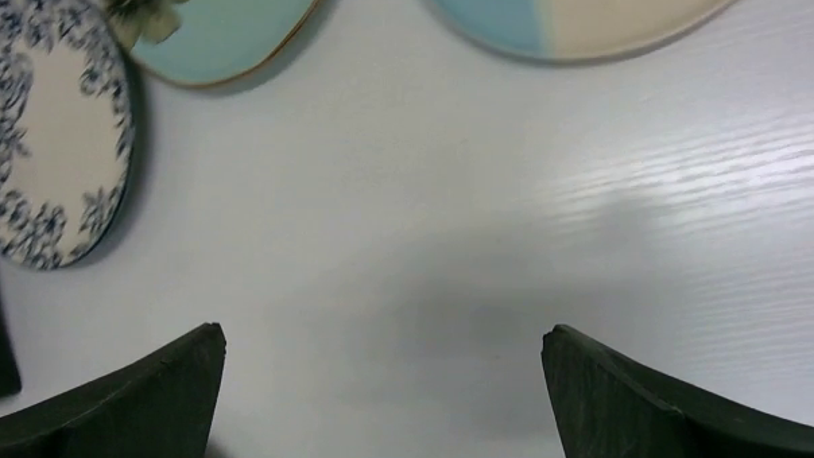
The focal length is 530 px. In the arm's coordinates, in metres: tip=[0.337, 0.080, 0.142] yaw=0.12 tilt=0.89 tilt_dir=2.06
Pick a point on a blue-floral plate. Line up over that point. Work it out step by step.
Blue-floral plate: pixel (41, 123)
Going straight down, the gripper lands at: (501, 285)
Gap right in the image ~ -0.367 m
Gap up in the image ~ 0.118 m
Image right, in the arm's axes = (cos(yaw), sin(yaw)) = (cos(0.12), sin(0.12)) = (0.993, 0.120)
Image up, in the arm's axes = (-sin(yaw), cos(yaw)) = (-0.120, 0.993)
Move = gap right * image right + gap up * image up = -0.367 * (0.993, 0.120) + 0.118 * (-0.120, 0.993) = (-0.379, 0.073) m
Target = tip + move = (0.337, 0.080) + (-0.379, 0.073) = (-0.042, 0.153) m
Length of the move = sqrt((-0.379)**2 + 0.073**2) = 0.386 m
Lined up before the move (within 0.02 m)? 0.386 >= 0.02, so no
